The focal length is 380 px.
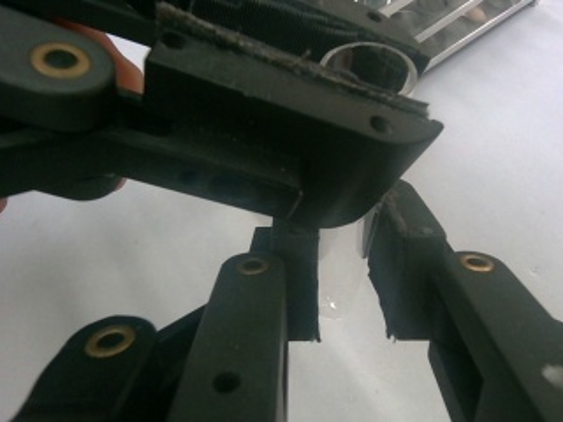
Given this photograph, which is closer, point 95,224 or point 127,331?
point 127,331

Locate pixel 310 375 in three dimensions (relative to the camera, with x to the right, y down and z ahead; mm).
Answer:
(13, 73, 169)

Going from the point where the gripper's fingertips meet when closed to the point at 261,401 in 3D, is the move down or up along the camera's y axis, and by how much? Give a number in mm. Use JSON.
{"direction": "down", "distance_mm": 17}

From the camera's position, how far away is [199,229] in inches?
8.50

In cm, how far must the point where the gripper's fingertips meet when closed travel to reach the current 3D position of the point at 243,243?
10.4

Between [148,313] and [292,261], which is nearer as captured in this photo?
[292,261]

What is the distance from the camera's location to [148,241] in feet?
0.713

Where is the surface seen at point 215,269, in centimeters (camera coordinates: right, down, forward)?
(-3.4, 3.1, 20.2)

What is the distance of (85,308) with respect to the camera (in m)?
0.203

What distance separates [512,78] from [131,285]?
10.28 inches

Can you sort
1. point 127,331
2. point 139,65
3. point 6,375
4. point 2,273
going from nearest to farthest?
point 127,331
point 6,375
point 2,273
point 139,65

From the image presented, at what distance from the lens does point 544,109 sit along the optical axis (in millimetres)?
218

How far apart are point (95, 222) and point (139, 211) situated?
1.02 inches

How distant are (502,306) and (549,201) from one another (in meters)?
0.169

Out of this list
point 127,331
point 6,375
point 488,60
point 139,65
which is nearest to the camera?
point 127,331

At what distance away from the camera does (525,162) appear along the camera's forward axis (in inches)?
7.99

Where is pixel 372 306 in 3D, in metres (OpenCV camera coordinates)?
(0.043, 0.046, 0.179)

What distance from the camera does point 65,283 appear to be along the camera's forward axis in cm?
21.2

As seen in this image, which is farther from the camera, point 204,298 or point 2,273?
point 2,273

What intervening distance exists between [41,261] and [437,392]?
214 millimetres

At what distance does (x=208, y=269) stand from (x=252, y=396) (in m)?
0.160

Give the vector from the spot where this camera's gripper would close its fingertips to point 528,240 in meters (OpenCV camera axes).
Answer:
(0.105, 0.008, 0.070)

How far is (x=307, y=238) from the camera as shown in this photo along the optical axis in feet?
0.259

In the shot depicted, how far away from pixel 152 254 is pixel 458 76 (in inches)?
8.63

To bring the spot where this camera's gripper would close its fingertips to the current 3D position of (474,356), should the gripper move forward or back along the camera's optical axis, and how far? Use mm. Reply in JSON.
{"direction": "back", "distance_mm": 54}

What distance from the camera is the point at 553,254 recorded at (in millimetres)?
175

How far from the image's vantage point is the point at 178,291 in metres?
0.200
